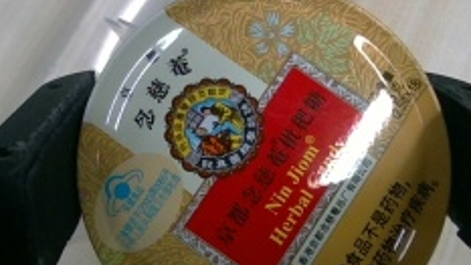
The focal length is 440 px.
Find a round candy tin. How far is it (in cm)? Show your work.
Position in the image: (265, 142)
Edge pixels: (79, 145), (445, 145)
Apparent size = 445 - 79 = 366 px
True size ≈ 6.6 cm
Distance from the camera = focal length · true size / apparent size = 440 · 6.6 / 366 = 7.9 cm
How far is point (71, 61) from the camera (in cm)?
24.0
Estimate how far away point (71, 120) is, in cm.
8.1
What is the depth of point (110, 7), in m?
0.25
